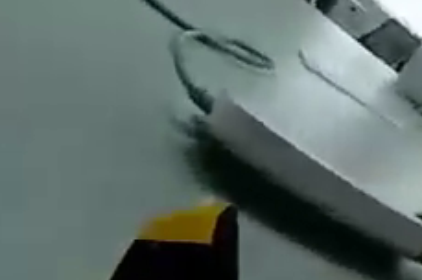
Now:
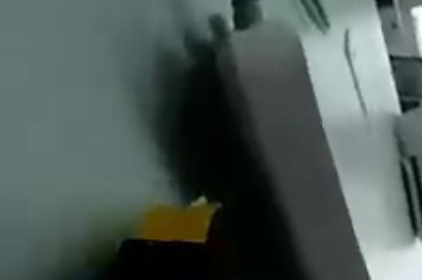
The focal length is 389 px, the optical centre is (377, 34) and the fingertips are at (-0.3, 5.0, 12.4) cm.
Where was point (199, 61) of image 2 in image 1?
[202, 140]
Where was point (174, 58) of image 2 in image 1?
[184, 144]
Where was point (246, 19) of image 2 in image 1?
[208, 106]
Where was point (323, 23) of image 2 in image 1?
[270, 65]
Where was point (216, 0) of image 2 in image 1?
[186, 104]
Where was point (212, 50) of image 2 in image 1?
[208, 132]
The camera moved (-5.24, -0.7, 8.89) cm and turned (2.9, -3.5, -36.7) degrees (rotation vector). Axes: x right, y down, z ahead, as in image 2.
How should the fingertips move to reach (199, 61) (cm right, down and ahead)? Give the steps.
Match in image 1: (202, 140)
Lens distortion: too large to triangulate
Depth ~ 15.1 cm
Right of the camera ~ -7.5 cm
Down from the camera ~ 1.2 cm
Offset = (right, down, depth) - fingertips = (-7.5, 1.2, 15.1) - (-0.3, 5.0, 12.4) = (-7.2, -3.8, 2.7) cm
If I closed now, would that point be between the fingertips? no
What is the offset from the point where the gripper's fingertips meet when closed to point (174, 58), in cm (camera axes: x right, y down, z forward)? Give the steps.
Match in image 1: (184, 144)
Lens distortion: too large to triangulate
Depth ~ 13.2 cm
Right of the camera ~ -7.7 cm
Down from the camera ~ 0.9 cm
Offset = (right, down, depth) - fingertips = (-7.7, 0.9, 13.2) - (-0.3, 5.0, 12.4) = (-7.4, -4.1, 0.8) cm
If I closed now, would that point be between the fingertips? no
